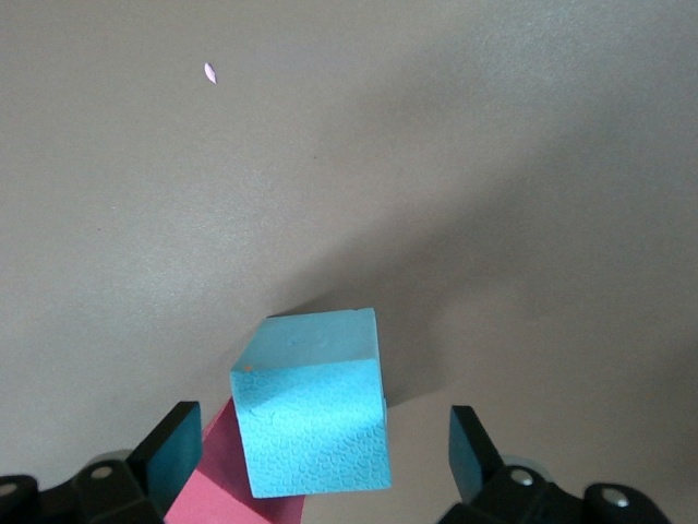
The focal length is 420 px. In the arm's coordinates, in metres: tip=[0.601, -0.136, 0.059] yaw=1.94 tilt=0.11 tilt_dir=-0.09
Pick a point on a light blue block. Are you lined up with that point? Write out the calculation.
Light blue block: at (307, 376)
Where the gripper would land: (327, 421)
Error right in the picture ≈ -0.006 m
Error up in the picture ≈ 0.020 m
Picture right, in the arm's axes = (cos(yaw), sin(yaw)) = (cos(1.94), sin(1.94)) = (-0.361, 0.933)
Picture up, in the arm's axes = (-sin(yaw), cos(yaw)) = (-0.933, -0.361)
Move = error right × picture right + error up × picture up = -0.006 × (-0.361, 0.933) + 0.020 × (-0.933, -0.361) = (-0.016, -0.013) m
Goal = tip + move = (0.601, -0.136) + (-0.016, -0.013) = (0.585, -0.149) m
Length of the move = √((-0.016)² + (-0.013)²) = 0.021 m
Lined up (within 0.02 m)? 0.021 ≥ 0.02, so no
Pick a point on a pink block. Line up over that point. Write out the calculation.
Pink block: at (216, 496)
Where the gripper would land: (327, 421)
Error right in the picture ≈ -0.049 m
Error up in the picture ≈ -0.039 m
Picture right, in the arm's axes = (cos(yaw), sin(yaw)) = (cos(1.94), sin(1.94)) = (-0.361, 0.933)
Picture up, in the arm's axes = (-sin(yaw), cos(yaw)) = (-0.933, -0.361)
Move = error right × picture right + error up × picture up = -0.049 × (-0.361, 0.933) + (-0.039) × (-0.933, -0.361) = (0.054, -0.032) m
Goal = tip + move = (0.601, -0.136) + (0.054, -0.032) = (0.655, -0.168) m
Length of the move = √(0.054² + (-0.032)²) = 0.063 m
Lined up before moving (within 0.02 m)? 0.063 ≥ 0.02, so no
